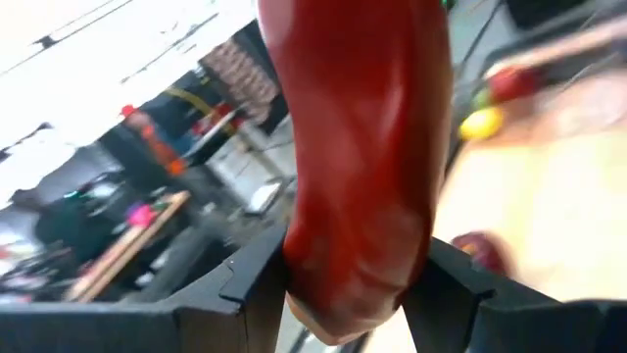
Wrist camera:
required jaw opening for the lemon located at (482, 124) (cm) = 5.0
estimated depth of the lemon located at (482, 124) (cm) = 56.7
